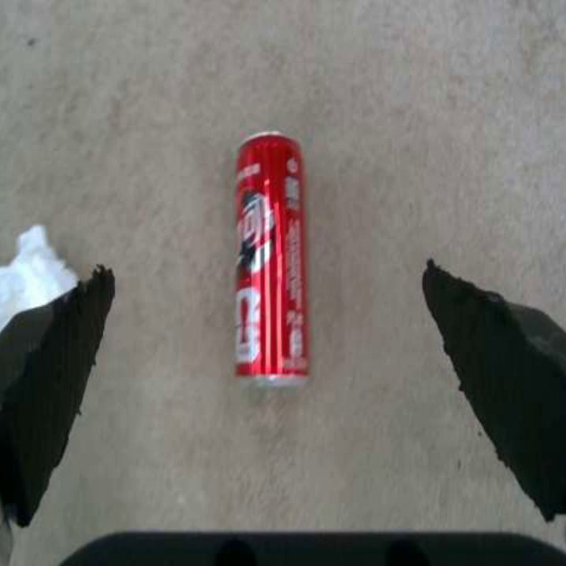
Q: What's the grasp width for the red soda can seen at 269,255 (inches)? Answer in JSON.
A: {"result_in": 2.0}
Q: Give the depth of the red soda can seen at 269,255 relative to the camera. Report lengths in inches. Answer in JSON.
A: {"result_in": 11.3}
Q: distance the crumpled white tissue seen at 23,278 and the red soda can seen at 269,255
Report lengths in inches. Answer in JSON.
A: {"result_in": 8.6}
